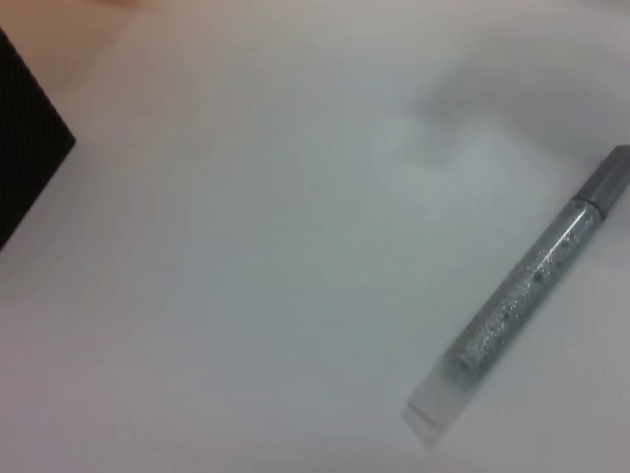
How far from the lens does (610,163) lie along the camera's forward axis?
23.0 centimetres

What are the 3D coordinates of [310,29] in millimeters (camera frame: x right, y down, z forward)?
(1, -94, 271)

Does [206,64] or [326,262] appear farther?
[206,64]

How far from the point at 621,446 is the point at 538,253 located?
6.9cm

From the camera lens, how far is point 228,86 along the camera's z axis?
0.258 metres

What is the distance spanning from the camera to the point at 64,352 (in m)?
0.213

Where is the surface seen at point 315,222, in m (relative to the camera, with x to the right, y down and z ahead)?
(0.003, -0.006, 0.233)

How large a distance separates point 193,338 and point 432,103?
0.452 feet

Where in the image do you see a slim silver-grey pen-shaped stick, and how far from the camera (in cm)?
(522, 297), 20.8 cm

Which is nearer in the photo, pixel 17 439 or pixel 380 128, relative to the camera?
pixel 17 439

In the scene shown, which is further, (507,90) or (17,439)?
(507,90)

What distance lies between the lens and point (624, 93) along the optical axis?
25.7cm

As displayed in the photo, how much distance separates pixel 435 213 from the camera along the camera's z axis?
0.768 feet

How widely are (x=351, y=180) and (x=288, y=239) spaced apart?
0.118ft

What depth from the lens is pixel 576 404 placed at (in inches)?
8.08

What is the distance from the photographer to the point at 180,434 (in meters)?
0.202

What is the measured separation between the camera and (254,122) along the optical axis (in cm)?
25.1

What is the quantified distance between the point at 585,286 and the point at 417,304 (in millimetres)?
62
